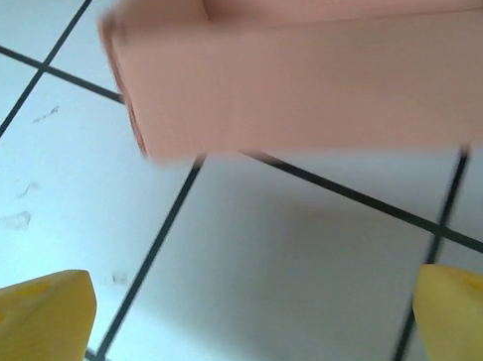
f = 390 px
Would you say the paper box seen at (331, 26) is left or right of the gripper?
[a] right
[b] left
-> a
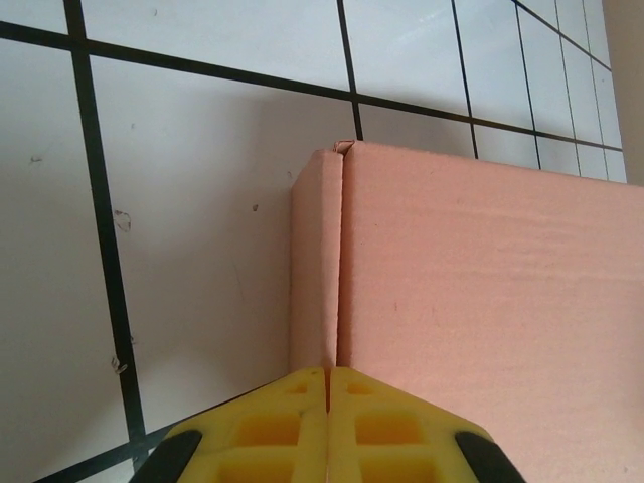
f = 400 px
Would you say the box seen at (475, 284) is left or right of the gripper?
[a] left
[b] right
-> b
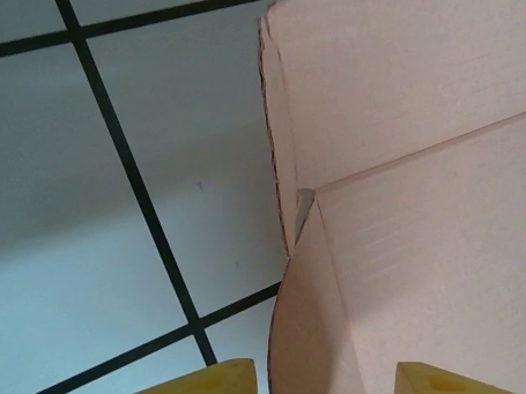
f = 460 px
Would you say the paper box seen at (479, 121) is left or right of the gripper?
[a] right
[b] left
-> a
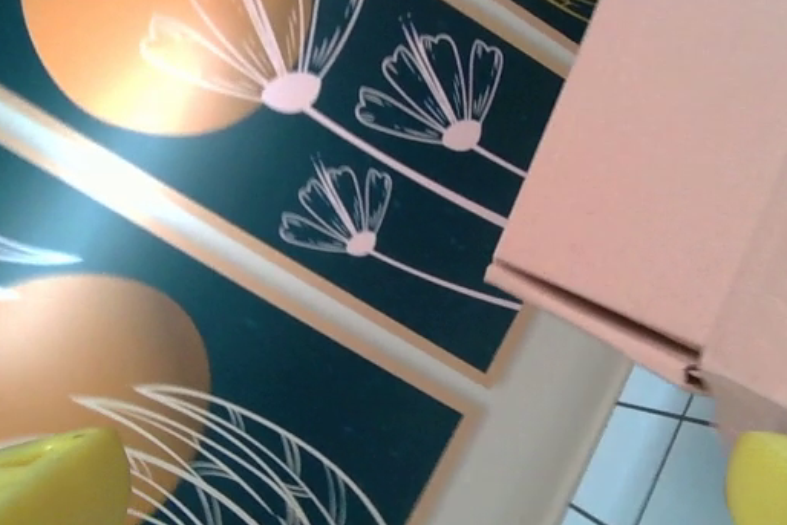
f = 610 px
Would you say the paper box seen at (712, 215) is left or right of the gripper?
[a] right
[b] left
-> a
